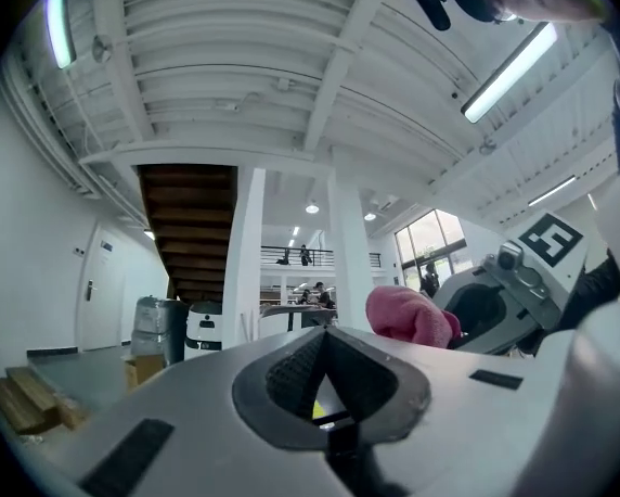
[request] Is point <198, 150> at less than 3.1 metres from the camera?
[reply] Yes.
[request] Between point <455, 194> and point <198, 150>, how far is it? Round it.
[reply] The direct distance between point <198, 150> and point <455, 194> works out to 3.6 metres.
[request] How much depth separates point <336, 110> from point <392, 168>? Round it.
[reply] The depth of point <392, 168> exceeds that of point <336, 110> by 0.6 metres.
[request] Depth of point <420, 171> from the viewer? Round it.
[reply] The camera is separated from point <420, 171> by 1.8 metres.
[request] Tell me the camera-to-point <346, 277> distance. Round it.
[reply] The camera sees point <346, 277> at a depth of 1.2 metres.
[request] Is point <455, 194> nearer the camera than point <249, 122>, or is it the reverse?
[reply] Weighing point <455, 194> against point <249, 122> for camera distance, the nearer is point <249, 122>.
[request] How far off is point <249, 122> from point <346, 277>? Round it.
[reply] A straight line from point <346, 277> to point <249, 122> would be 1.6 metres long.
